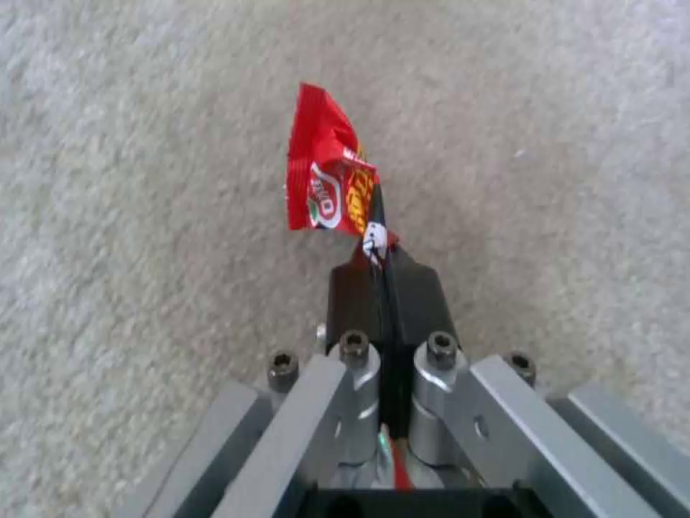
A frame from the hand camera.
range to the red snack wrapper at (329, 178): 12.8 cm
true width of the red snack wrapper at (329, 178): 2.9 cm
